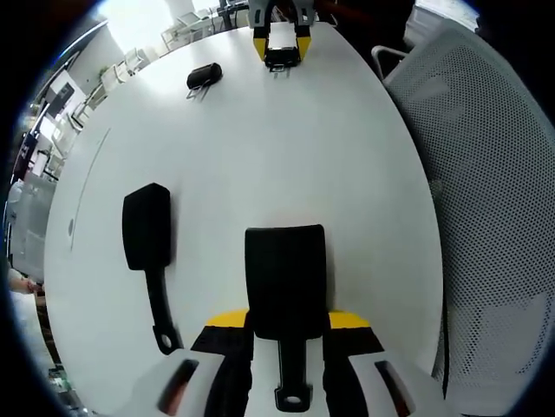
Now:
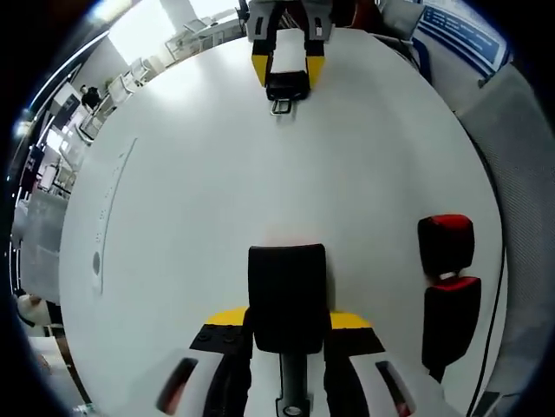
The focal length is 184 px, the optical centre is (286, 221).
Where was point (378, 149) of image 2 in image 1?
[260, 107]
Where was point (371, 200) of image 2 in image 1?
[234, 145]
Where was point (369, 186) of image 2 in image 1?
[237, 135]
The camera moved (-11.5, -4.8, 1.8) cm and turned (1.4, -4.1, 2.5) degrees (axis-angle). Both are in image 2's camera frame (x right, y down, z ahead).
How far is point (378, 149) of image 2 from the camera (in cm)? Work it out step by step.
Same point in image 1: (260, 107)
Lens distortion: too large to triangulate
Depth by eye ≈ 16.1 cm
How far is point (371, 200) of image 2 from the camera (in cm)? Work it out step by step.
Same point in image 1: (234, 145)
Lens distortion: too large to triangulate
Depth by eye ≈ 14.8 cm
